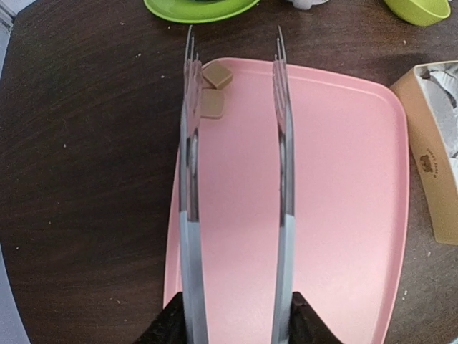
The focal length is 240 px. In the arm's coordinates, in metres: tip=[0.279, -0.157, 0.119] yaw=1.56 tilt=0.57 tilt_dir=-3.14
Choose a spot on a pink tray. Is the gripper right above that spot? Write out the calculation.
Pink tray: pixel (351, 127)
Where the gripper would land: (238, 259)
Error right in the picture ≈ 0.110 m
Error up in the picture ≈ 0.122 m
Picture right, in the arm's axes = (cos(yaw), sin(yaw)) = (cos(1.56), sin(1.56)) = (0.011, 1.000)
Picture up, in the arm's axes = (-sin(yaw), cos(yaw)) = (-1.000, 0.011)
Move = error right × picture right + error up × picture up = 0.110 × (0.011, 1.000) + 0.122 × (-1.000, 0.011) = (-0.121, 0.111) m
New position = tip + move = (0.279, -0.157) + (-0.121, 0.111) = (0.158, -0.046) m
Distance to move = √((-0.121)² + 0.111²) = 0.164 m
Lined up (within 0.02 m)? 0.164 ≥ 0.02, so no
